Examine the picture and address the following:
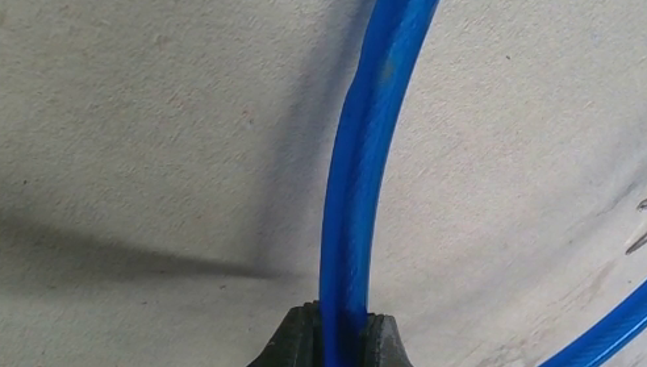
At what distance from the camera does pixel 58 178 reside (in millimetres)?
112

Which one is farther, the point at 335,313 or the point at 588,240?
the point at 588,240

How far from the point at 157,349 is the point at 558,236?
165mm

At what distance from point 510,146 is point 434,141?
3.4cm

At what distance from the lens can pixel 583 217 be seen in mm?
232

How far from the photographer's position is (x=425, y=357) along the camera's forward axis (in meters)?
0.23

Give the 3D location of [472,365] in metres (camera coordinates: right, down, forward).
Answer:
(0.073, 0.089, 0.264)

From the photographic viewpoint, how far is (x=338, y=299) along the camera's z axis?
0.13 meters

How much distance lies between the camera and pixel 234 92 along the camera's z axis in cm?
11.9

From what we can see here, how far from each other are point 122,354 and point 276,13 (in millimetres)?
93

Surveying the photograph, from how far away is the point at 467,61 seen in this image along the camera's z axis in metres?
0.15

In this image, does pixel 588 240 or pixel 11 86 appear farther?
pixel 588 240

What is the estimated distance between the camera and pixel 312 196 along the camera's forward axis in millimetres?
146

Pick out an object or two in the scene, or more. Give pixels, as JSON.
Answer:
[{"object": "blue cable lock", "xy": [370, 133]}]

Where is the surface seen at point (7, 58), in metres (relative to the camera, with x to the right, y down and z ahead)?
(-0.050, -0.020, 0.097)

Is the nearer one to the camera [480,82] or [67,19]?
[67,19]

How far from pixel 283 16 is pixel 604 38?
108mm

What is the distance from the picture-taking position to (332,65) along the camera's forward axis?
0.13m
